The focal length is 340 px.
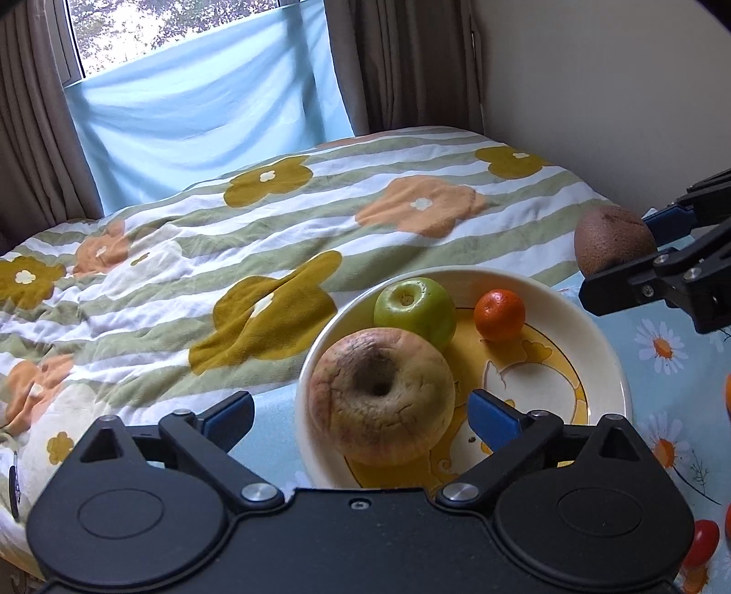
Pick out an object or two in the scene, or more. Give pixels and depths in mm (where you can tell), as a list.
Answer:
- brown kiwi (612, 240): 120 mm
- striped floral quilt (274, 219): 762 mm
- light-blue daisy cloth (662, 365)
- large blotchy yellow-red apple (381, 395): 153 mm
- orange fruit (727, 397)
- green apple (413, 313): 198 mm

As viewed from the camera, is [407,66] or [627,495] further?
[407,66]

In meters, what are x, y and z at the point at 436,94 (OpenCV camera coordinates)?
(0.311, -0.910, 1.152)

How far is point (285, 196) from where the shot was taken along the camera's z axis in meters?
0.828

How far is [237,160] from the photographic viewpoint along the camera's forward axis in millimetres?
1245

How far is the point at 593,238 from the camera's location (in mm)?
129

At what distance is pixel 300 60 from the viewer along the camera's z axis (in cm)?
106.5

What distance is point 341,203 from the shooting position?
773 millimetres

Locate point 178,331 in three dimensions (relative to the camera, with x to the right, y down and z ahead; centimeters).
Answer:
(-33.5, 2.8, 56.7)

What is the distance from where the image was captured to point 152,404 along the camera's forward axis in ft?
1.484

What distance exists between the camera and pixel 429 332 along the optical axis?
7.80 inches

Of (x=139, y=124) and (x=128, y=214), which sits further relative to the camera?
(x=139, y=124)

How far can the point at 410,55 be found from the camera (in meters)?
1.025

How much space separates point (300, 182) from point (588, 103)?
2.913 ft

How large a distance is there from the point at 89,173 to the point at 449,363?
1.548 m

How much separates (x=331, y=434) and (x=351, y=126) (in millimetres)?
1418

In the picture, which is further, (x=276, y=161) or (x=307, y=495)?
(x=276, y=161)

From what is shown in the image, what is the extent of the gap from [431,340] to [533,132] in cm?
116.8
